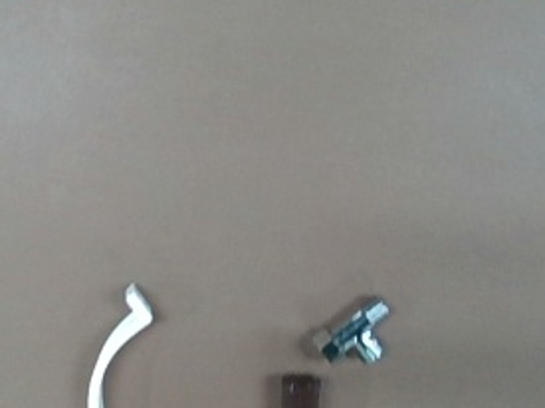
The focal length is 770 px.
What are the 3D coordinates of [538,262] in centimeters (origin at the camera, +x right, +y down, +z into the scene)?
(19.8, 4.5, 59.5)

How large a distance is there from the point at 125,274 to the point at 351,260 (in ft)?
0.556

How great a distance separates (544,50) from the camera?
22.90 inches

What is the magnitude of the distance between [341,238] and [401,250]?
46 mm

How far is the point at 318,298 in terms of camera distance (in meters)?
0.582

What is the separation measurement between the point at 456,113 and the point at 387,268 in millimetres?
123

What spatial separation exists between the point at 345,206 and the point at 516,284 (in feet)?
0.469

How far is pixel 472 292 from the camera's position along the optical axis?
0.593 metres

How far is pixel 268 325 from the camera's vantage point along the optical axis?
58.0cm

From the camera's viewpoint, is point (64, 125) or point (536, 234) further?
point (536, 234)

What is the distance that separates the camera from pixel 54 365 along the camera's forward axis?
0.568 meters

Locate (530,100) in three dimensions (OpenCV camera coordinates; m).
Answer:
(0.185, -0.074, 0.584)

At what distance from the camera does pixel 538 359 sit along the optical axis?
23.71 inches

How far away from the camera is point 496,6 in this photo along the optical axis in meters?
0.576

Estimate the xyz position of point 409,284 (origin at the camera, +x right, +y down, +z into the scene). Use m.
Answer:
(0.102, 0.061, 0.588)

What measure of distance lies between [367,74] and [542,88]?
127 millimetres

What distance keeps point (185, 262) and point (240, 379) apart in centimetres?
10.0

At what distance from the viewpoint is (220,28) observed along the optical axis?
55.9 cm

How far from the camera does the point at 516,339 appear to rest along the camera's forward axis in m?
0.599
